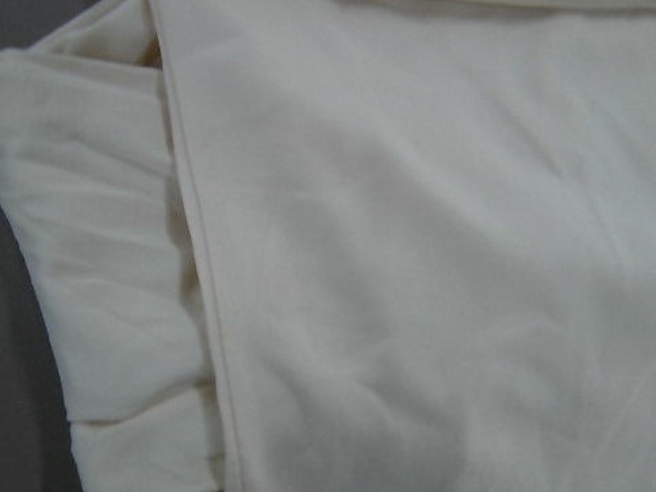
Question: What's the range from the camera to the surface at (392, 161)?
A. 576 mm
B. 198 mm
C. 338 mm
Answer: B

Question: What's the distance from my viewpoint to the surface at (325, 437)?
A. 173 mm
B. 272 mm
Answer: A

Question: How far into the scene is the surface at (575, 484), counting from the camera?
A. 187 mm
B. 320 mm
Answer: A

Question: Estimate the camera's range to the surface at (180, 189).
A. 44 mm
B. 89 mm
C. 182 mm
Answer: C

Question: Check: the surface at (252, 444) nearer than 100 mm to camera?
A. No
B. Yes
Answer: A

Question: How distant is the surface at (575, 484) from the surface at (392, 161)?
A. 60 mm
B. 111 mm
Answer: B

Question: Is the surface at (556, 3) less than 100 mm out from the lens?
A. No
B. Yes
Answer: A

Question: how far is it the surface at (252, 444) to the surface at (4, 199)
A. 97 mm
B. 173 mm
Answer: A

